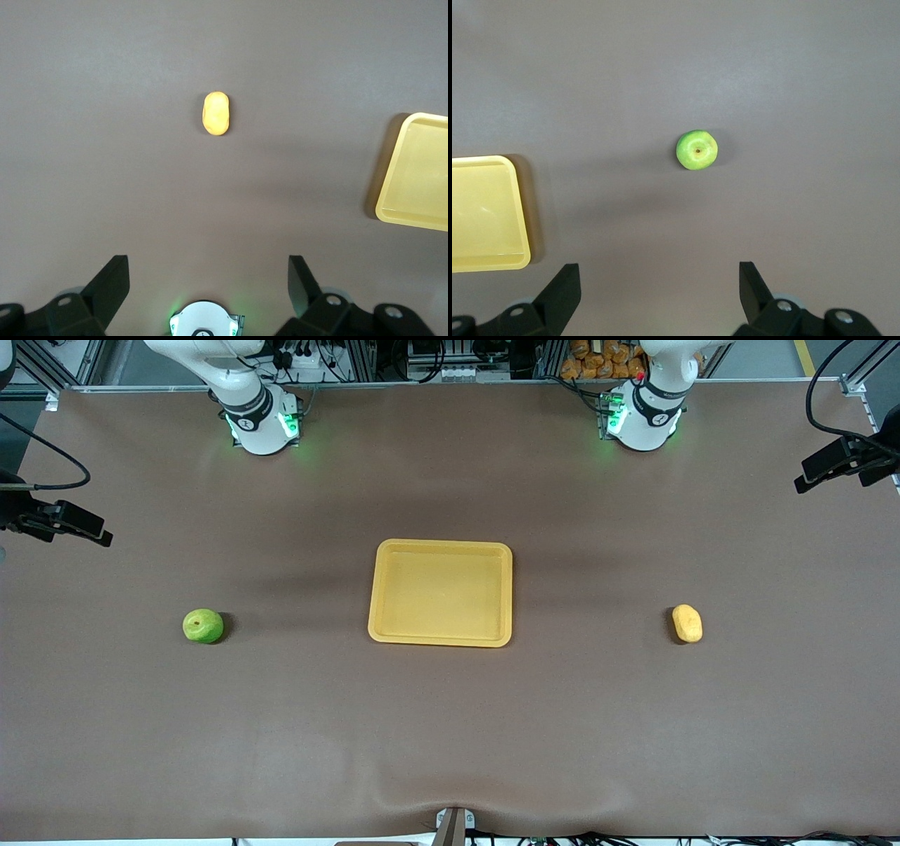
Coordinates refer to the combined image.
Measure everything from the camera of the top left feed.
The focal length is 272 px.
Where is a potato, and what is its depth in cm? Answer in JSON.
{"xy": [217, 112], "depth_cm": 56.2}
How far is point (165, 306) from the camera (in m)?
0.740
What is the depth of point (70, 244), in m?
0.702
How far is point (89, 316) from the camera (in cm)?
8.9
